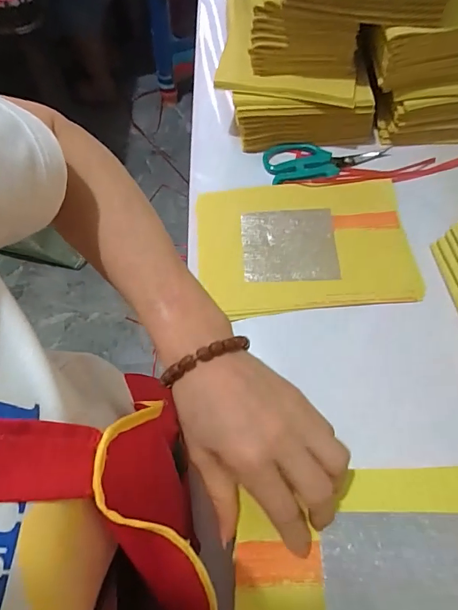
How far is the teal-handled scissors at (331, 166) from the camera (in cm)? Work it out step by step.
Edge pixels: (263, 164), (387, 151)
Actual size across the line of sight ≈ 15.2 cm
Size in the image = √((387 − 263)² + (164 − 151)²) = 125 px
Focal length ≈ 420 px
Depth = focal length × actual size / size in the image = 420 × 15.2 / 125 = 51.1 cm
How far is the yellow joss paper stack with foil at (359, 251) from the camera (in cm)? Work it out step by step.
Edge pixels: (198, 261), (408, 240)
Actual size across the line of sight ≈ 23.3 cm
Size in the image = √((408 − 198)² + (261 − 240)²) = 211 px
Depth = focal length × actual size / size in the image = 420 × 23.3 / 211 = 46.4 cm
